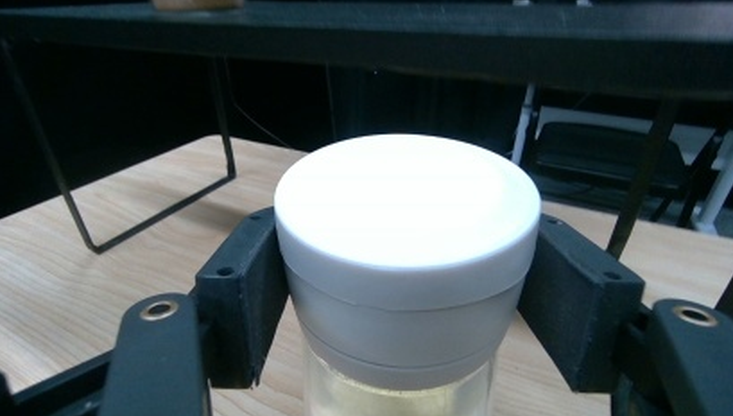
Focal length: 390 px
<question>Is the separation between the point at (36, 321) and the camera under 10 cm? (yes/no)</question>
<answer>no</answer>
<question>From where this photo was taken, how far away is the point at (106, 60)? In cm, please.</question>
<answer>About 107.8 cm.</answer>
<question>Which of the point at (413, 257) or the point at (92, 341) is the shorter distance from the camera?</question>
<answer>It's the point at (413, 257).</answer>
<question>What depth would a depth sensor at the camera report for the point at (198, 255)? In cm, please.</question>
<answer>That's 31.1 cm.</answer>
<question>distance from camera to the point at (597, 235)? In cm, please.</question>
<answer>That's 34.0 cm.</answer>
<question>How far apart, point to point, are the point at (198, 255) and the point at (413, 257)? In cm, please.</question>
<answer>The distance is about 28.7 cm.</answer>
